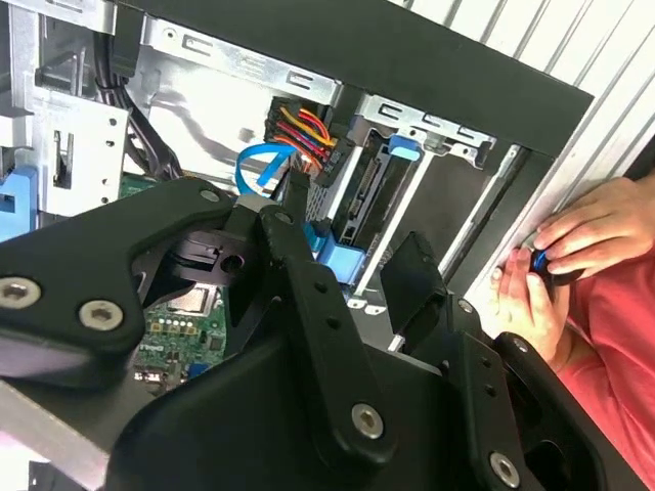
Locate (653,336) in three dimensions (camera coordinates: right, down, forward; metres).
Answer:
(0.501, 0.143, 0.613)

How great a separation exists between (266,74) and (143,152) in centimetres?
12.4

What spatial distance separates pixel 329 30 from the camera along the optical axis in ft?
0.55

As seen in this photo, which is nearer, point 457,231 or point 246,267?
point 246,267

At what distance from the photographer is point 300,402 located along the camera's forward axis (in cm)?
7.1

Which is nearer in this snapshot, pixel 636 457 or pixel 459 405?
pixel 459 405

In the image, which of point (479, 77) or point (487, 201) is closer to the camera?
point (479, 77)

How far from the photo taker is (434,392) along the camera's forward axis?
89mm

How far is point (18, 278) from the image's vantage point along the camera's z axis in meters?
0.06

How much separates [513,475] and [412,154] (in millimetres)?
175

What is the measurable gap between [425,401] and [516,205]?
188mm

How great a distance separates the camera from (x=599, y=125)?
0.43 m

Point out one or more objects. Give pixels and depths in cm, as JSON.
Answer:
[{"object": "disk", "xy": [367, 195], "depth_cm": 24.1}, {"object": "metal cage", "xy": [440, 138], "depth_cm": 22.3}]

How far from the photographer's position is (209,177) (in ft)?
1.22

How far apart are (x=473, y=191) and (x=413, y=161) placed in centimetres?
4.7

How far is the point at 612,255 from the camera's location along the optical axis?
1.460 feet

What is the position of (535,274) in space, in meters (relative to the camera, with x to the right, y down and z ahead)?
(0.242, 0.037, 0.465)

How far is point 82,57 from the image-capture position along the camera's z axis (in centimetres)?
20.0
